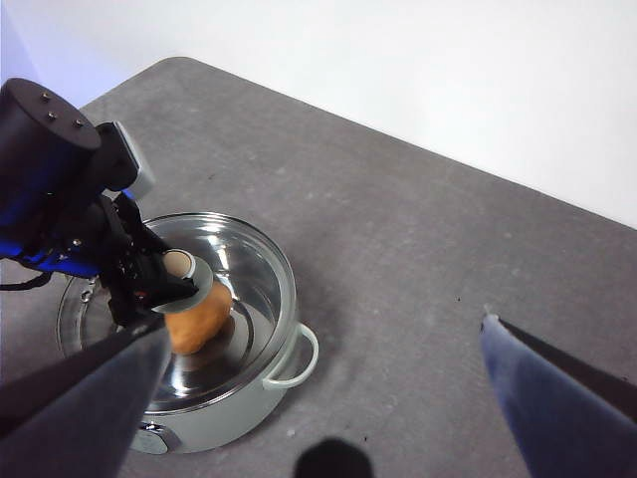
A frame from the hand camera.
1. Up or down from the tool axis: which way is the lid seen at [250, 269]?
down
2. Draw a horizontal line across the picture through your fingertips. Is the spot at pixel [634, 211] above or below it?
above
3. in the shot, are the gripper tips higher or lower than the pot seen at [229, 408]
higher
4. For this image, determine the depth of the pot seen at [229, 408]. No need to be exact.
43 cm
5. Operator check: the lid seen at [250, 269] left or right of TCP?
left
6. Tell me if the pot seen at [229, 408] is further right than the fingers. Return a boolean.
false
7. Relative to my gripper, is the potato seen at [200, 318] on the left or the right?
left
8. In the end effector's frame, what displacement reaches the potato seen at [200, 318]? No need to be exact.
left: 14 cm, then down: 19 cm, then forward: 32 cm
